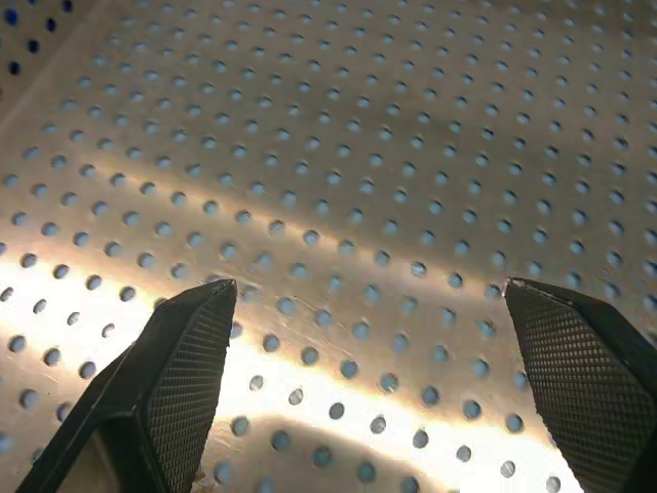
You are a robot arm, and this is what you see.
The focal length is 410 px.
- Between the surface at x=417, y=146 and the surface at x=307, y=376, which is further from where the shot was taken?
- the surface at x=417, y=146
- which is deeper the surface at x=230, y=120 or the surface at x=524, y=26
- the surface at x=524, y=26
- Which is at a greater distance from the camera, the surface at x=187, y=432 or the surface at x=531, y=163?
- the surface at x=531, y=163
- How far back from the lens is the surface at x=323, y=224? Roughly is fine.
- 18 cm
